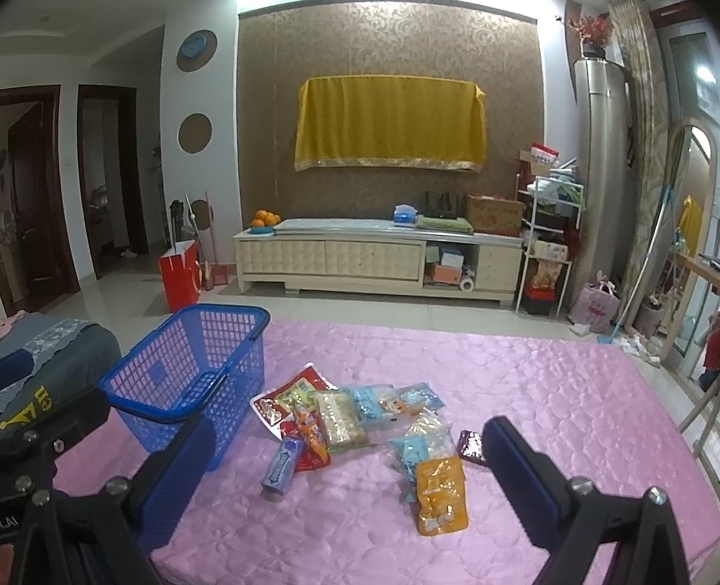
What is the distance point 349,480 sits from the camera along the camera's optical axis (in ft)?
1.15

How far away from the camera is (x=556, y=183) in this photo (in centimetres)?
149.0

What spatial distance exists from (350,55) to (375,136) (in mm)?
635

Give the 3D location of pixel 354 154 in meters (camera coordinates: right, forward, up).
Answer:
(-0.028, 1.874, 0.865)

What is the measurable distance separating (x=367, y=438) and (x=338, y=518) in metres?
0.13

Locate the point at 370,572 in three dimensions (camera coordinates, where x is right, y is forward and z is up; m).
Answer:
(0.014, 0.231, -0.280)

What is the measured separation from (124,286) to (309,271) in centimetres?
172.7

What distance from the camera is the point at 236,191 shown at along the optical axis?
6.867 ft

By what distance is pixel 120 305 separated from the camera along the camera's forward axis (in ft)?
6.09

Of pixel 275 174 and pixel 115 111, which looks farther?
pixel 115 111

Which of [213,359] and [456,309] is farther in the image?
[456,309]

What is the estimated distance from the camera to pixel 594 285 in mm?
1567

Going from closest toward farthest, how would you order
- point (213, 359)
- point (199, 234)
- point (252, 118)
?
point (213, 359)
point (252, 118)
point (199, 234)

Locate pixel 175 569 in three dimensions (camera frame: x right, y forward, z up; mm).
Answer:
(-199, 199, -291)

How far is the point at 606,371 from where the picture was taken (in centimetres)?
53.2

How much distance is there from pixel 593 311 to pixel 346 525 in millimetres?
1907

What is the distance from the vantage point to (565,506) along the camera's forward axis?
0.06 m

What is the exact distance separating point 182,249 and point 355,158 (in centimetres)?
120.0

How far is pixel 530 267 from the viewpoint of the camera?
170.9 cm

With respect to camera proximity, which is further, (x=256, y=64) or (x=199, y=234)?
(x=199, y=234)

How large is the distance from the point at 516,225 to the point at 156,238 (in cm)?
365.9

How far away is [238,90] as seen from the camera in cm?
182.5

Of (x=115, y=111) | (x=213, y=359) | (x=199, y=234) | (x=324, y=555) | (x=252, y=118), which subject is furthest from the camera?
(x=115, y=111)
